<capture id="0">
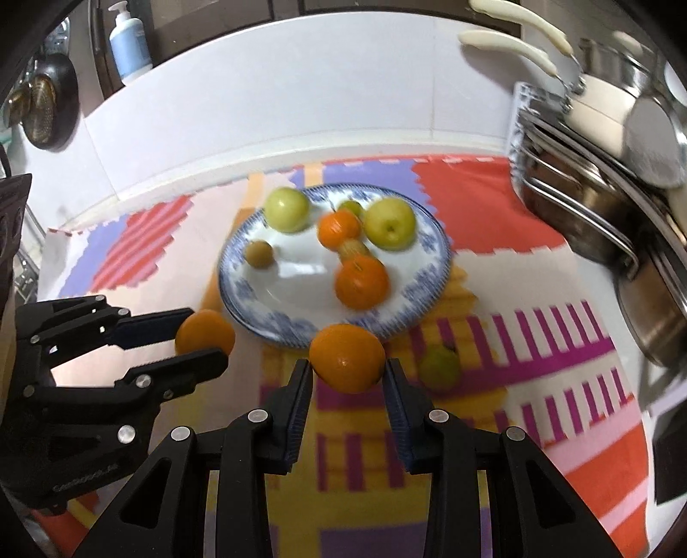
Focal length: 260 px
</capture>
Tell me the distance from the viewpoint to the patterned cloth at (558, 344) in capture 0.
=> That's 17.0 cm.
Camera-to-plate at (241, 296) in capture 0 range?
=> Roughly 21.4 cm from the viewpoint.
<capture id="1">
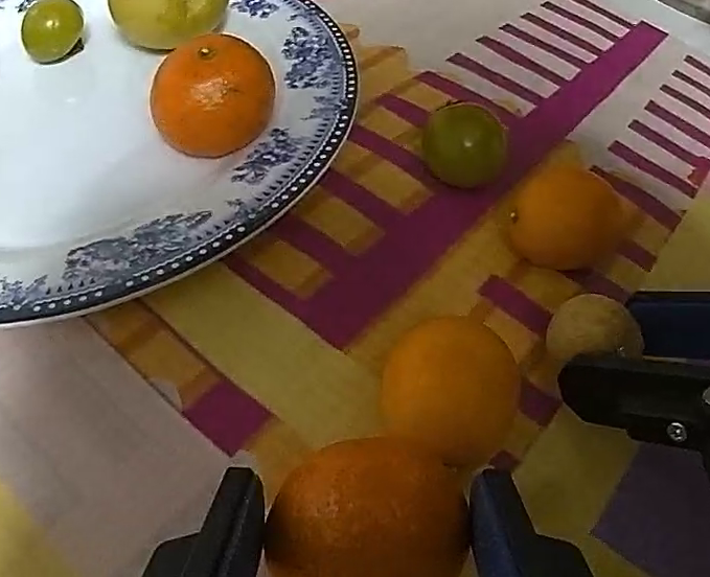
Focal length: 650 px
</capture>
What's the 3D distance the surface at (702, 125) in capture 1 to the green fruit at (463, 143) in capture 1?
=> Somewhere around 14.3 cm.
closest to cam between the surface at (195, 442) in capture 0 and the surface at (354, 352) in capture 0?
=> The surface at (195, 442) in capture 0 is in front.
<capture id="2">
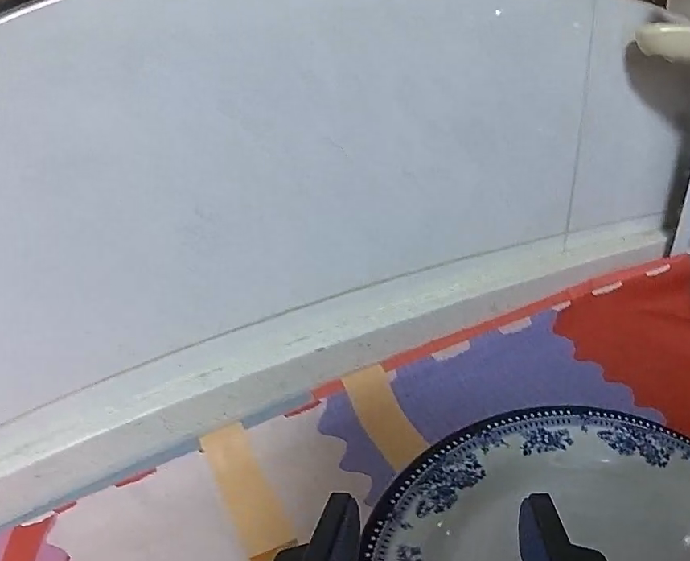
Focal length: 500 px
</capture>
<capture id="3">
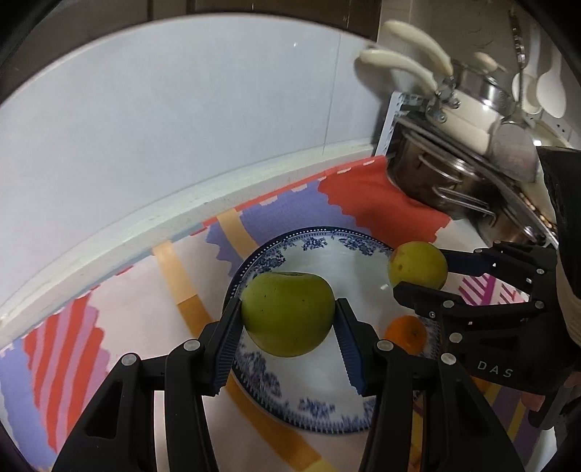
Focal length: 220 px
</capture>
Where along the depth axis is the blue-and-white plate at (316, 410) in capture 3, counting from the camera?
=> Around 14.0 cm.
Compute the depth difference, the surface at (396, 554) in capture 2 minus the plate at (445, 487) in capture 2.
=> Around -3.0 cm, I think.
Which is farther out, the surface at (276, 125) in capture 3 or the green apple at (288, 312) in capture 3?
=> It's the surface at (276, 125) in capture 3.
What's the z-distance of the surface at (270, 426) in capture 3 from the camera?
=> 13.7 cm, roughly.
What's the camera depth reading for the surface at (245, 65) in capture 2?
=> It's about 20.6 cm away.
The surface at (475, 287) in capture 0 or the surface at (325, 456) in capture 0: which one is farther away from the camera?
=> That's the surface at (475, 287) in capture 0.
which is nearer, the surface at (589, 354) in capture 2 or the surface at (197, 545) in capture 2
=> The surface at (197, 545) in capture 2, by the look of it.
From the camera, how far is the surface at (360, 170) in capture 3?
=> Depth: 35.2 cm.
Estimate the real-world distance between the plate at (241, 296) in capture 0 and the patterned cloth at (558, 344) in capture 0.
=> Best guess: 27.8 cm.
